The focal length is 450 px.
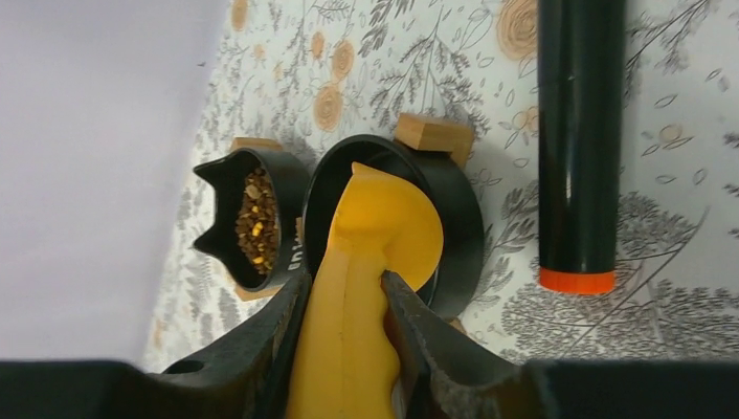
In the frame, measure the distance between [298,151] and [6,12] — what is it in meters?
0.322

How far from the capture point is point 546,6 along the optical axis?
208 millimetres

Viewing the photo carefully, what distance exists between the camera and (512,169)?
0.257 metres

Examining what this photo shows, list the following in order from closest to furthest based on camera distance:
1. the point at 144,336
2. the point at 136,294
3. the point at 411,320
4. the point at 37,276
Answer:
the point at 411,320, the point at 37,276, the point at 136,294, the point at 144,336

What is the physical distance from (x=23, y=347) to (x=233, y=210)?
0.586 metres

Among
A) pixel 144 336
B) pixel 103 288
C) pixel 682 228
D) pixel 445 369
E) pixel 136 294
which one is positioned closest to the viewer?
pixel 445 369

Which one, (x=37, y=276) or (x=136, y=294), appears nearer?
(x=37, y=276)

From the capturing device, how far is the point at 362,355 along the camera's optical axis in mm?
91

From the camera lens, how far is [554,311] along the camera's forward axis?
242 millimetres

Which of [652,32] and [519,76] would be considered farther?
[519,76]

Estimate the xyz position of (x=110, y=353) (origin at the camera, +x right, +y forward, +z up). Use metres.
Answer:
(-0.512, 0.855, -0.284)

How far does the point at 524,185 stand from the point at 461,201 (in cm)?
3.7

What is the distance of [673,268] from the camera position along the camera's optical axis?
0.200 metres

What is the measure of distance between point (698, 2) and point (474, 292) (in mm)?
174

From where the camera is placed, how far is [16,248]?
1.967 ft

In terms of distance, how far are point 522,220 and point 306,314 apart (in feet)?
0.577

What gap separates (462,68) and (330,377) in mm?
237

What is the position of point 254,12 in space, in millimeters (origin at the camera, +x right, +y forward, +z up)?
(-119, 471, 204)

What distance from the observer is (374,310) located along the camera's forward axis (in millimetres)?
112

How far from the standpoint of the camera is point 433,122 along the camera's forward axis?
25.5 cm

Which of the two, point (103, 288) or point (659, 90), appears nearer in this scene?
point (659, 90)

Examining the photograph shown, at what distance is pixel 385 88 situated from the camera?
1.085 feet

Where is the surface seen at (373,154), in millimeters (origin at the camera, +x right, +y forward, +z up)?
(2, 288, 34)
